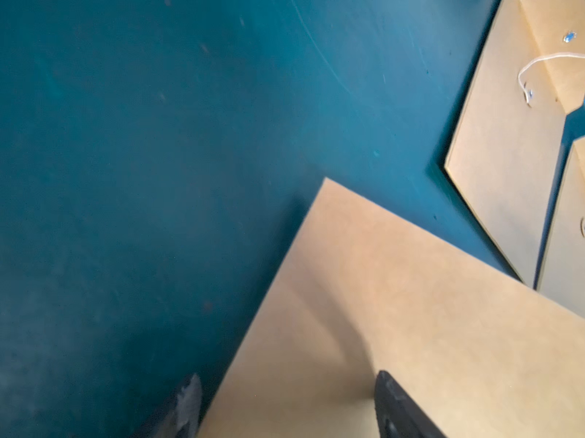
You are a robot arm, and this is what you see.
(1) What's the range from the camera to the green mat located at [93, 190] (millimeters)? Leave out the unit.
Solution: 85
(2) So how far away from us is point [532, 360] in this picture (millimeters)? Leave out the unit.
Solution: 118
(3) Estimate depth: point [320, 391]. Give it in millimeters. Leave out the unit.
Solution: 96
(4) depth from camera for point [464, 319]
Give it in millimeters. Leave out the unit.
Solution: 113
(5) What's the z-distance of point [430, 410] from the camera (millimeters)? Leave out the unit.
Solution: 98
